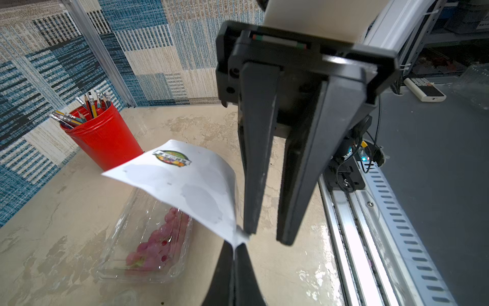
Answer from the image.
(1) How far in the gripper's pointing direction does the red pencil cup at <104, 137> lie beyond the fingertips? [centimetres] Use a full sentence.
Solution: Along the gripper's pointing direction, the red pencil cup at <104, 137> lies ahead of the fingertips by 29.5cm.
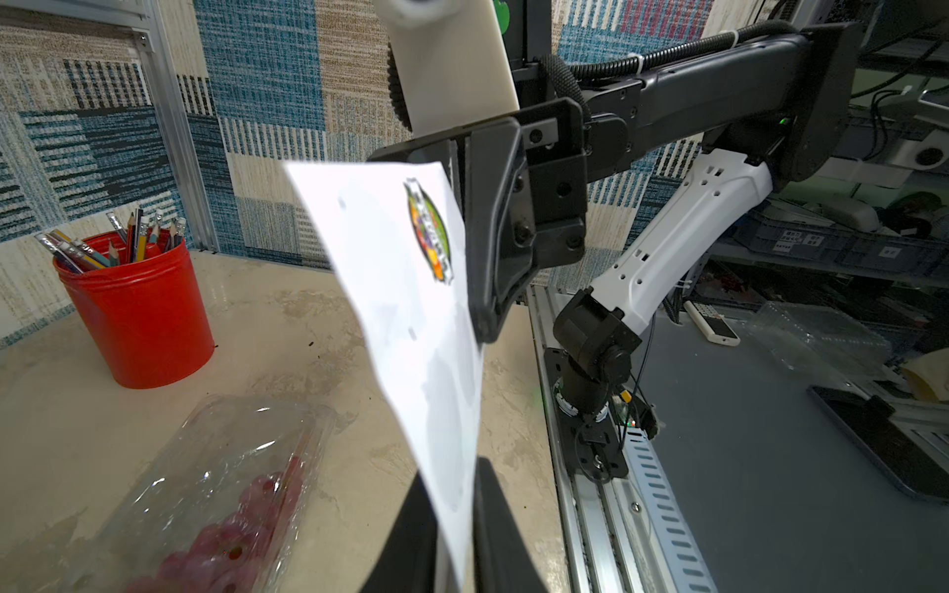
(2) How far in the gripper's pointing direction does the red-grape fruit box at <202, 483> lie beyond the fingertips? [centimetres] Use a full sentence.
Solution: Along the gripper's pointing direction, the red-grape fruit box at <202, 483> lies ahead of the fingertips by 14.5cm.
